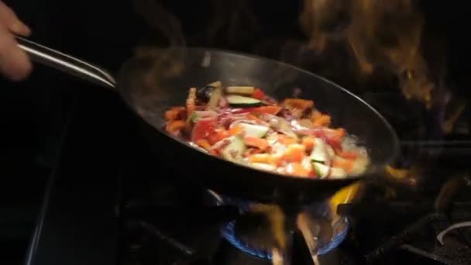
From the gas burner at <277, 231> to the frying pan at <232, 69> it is two hundred thirty-two millimetres.
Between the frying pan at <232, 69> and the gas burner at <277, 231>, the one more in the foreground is the gas burner.
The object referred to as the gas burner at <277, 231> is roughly one hundred sixteen millimetres long.
